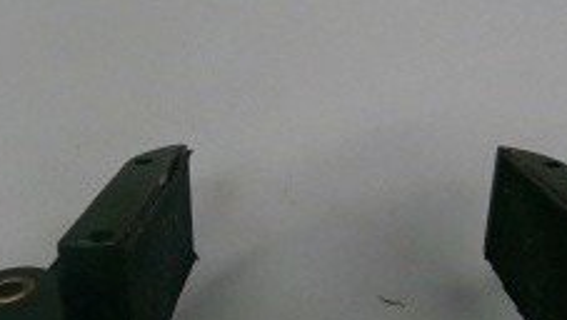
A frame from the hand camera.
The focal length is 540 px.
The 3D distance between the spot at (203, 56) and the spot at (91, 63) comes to three centimetres.
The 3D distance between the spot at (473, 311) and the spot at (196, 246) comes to six centimetres.
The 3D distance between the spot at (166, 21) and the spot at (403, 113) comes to seven centimetres.
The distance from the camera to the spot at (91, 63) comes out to fifteen centimetres.
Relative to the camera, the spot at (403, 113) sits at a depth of fourteen centimetres.
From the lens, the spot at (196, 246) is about twelve centimetres away.
